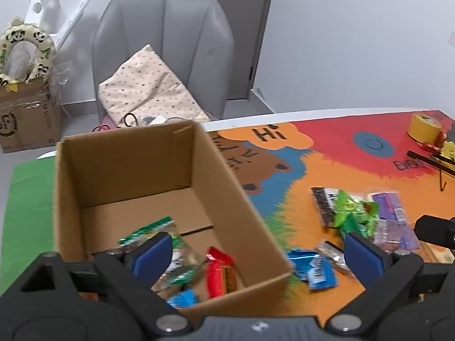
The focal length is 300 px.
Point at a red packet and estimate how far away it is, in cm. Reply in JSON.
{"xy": [220, 276], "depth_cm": 25.4}
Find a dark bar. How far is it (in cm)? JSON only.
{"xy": [322, 204], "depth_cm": 37.7}
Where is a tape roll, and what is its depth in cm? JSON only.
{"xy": [424, 128], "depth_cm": 62.0}
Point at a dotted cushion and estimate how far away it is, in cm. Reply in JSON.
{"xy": [150, 90], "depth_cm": 88.7}
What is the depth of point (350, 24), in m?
1.279
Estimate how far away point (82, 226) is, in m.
0.284
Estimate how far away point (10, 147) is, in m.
1.277
